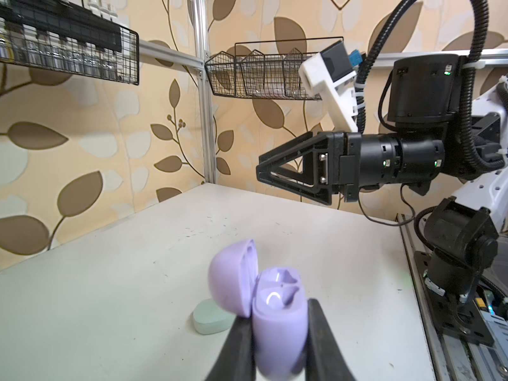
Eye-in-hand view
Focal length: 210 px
[request] What's the minimum gripper opening that fits around the lid seen at column 234, row 266, in cm? Leave out the unit.
[reply] 1.9
[request] Estimate the distance from the camera to the lid seen at column 234, row 266. Report lengths in cm. Leave out the unit.
[reply] 8.0
[request] Depth reading at the lavender charging case seen at column 265, row 297, in cm? Leave out the unit.
[reply] 7.9
